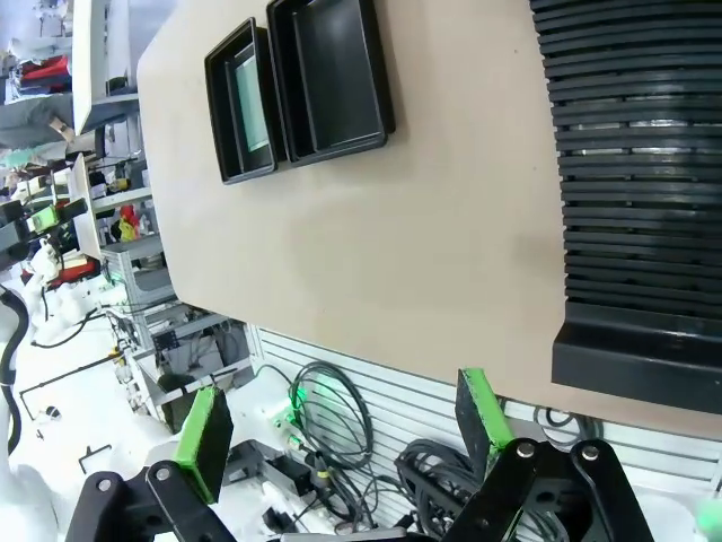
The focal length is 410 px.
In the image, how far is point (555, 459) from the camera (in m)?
0.091

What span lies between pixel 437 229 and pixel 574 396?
18.1 centimetres

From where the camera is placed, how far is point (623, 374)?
21.1cm

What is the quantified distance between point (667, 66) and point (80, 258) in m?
4.232

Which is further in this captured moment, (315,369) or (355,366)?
(315,369)

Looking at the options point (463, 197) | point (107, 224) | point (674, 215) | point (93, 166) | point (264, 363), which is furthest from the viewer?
point (107, 224)

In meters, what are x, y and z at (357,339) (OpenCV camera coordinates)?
(-0.006, 0.068, 0.463)

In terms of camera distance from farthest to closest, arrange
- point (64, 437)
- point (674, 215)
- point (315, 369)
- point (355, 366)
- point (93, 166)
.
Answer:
point (93, 166) > point (64, 437) > point (315, 369) > point (355, 366) > point (674, 215)

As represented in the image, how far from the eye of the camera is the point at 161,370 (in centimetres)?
278.9

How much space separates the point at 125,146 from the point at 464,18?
4.618m

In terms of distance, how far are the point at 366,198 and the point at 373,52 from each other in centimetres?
14.0

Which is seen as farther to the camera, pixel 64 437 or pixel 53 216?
pixel 64 437

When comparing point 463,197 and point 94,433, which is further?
point 94,433

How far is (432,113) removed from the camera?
310mm

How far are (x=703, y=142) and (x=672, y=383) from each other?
14.0 cm

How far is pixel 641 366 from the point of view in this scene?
201 millimetres

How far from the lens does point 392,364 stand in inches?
17.05

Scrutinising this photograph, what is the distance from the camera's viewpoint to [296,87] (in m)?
0.395

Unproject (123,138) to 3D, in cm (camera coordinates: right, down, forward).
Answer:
(-261.7, -155.4, 377.3)

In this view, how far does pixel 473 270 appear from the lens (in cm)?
32.8

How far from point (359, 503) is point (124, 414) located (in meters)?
1.861

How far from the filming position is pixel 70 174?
2.187 meters

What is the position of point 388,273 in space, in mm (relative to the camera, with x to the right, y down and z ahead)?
(26, -6, 398)
